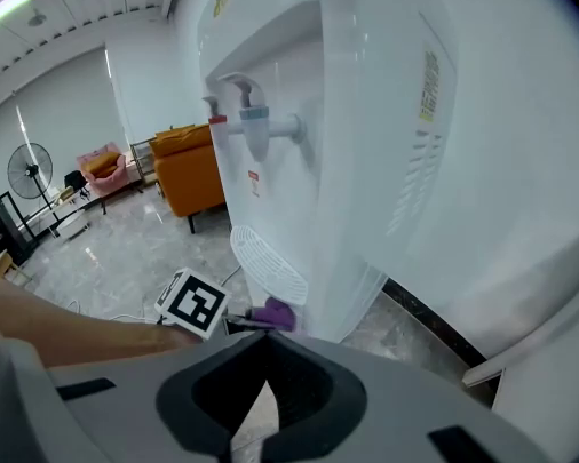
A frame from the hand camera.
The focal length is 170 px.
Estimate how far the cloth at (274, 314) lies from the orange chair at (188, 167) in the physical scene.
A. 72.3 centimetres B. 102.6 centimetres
B
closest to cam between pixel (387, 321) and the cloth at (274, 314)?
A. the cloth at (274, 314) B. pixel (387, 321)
A
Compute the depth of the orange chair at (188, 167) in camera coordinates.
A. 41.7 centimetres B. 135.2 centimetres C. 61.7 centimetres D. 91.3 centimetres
D
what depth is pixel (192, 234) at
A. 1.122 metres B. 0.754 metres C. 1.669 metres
A
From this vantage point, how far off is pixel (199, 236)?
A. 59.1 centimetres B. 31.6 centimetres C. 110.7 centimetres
C
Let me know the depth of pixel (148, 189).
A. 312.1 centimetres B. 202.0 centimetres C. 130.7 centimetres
B
